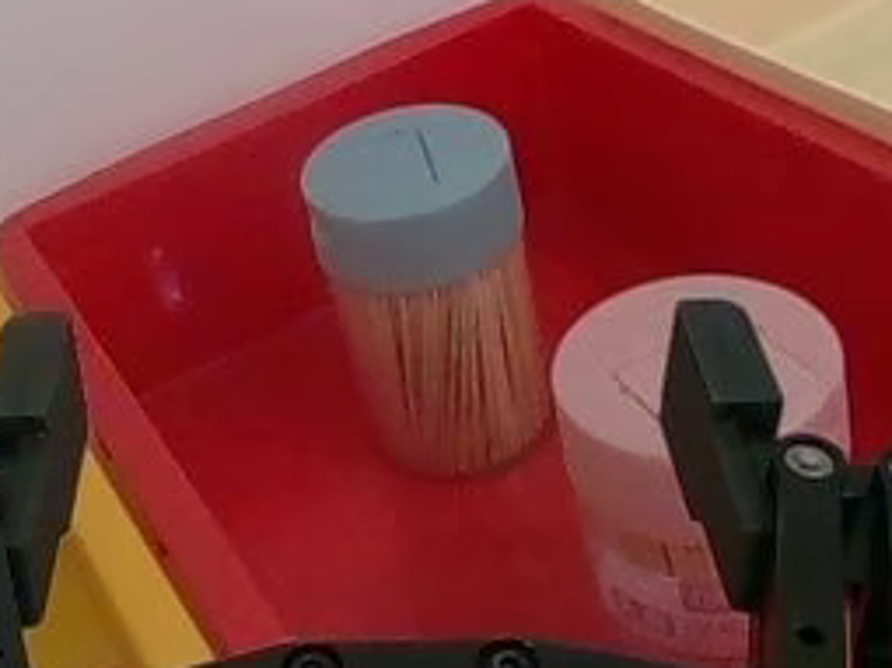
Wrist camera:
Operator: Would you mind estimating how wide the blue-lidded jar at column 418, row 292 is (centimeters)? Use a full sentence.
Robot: The breadth of the blue-lidded jar at column 418, row 292 is about 4.5 centimeters.
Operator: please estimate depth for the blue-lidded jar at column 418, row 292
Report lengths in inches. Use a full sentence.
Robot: The camera is separated from the blue-lidded jar at column 418, row 292 by 12.5 inches.
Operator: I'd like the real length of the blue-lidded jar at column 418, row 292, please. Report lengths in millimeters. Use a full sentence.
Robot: Measured along its longest side, the blue-lidded jar at column 418, row 292 is about 94 millimeters.
